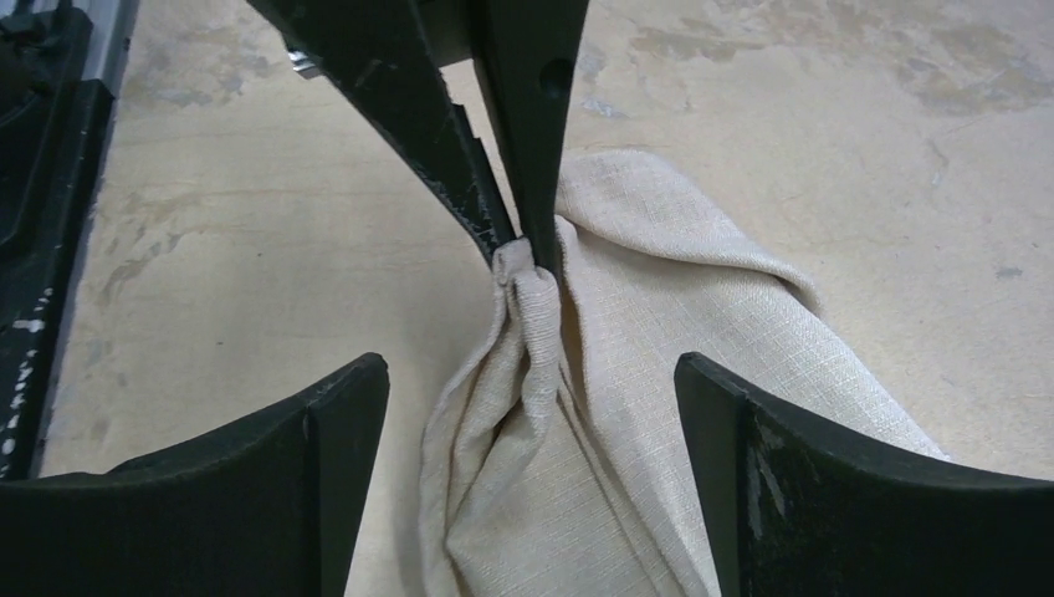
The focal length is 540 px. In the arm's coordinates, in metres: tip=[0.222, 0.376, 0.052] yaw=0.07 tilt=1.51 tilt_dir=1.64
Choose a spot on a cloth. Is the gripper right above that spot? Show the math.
Cloth: at (561, 515)
Spot straight below the gripper: (531, 362)
Error right in the image ≈ 0.006 m
Error up in the image ≈ -0.029 m
Image right, in the arm's axes = (cos(yaw), sin(yaw)) = (cos(0.07), sin(0.07)) = (0.998, 0.070)
Image up, in the arm's axes = (-sin(yaw), cos(yaw)) = (-0.070, 0.998)
Move = error right * image right + error up * image up = 0.006 * (0.998, 0.070) + (-0.029) * (-0.070, 0.998) = (0.008, -0.029) m
New position = tip + move = (0.222, 0.376) + (0.008, -0.029) = (0.230, 0.347) m
Length of the move = sqrt(0.008^2 + (-0.029)^2) = 0.030 m
Lined up (within 0.02 m)? 0.030 >= 0.02, so no
